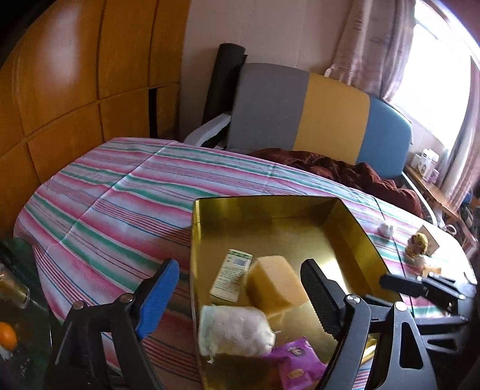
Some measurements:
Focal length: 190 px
The small green-and-white carton located at <232, 274>, as compared with the gold box located at <353, 234>, is found further to the left in the image.
In this photo, the way the yellow sponge block located at <274, 283> must go, left or right, to reach the gold box located at <353, 234> is right.
The white cloth roll, when compared with the dark red cloth located at <345, 171> in the photo, sits on the left.
Vertical direction in the photo, the white cloth roll to the dark red cloth located at <345, 171>: up.
Vertical direction in the photo, the yellow sponge block located at <274, 283> to the dark red cloth located at <345, 171>: up.
The way the gold box located at <353, 234> must go, vertically in the frame, to land at the white cloth roll is down.
